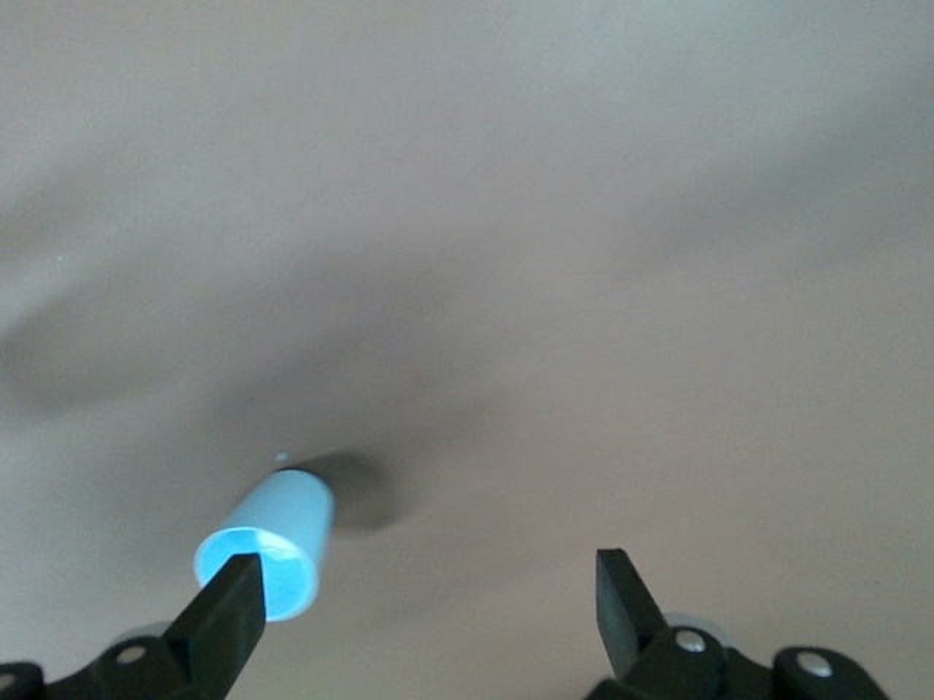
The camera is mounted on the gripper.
Need the left-right offset of the bright cup located at <280, 524> wrt the fingertips. (in millimetres)
Answer:
left 107
What forward distance along the approach axis separates the fingertips from the bright cup located at <280, 524>? (in millimetres) Just the number.
Answer:
185
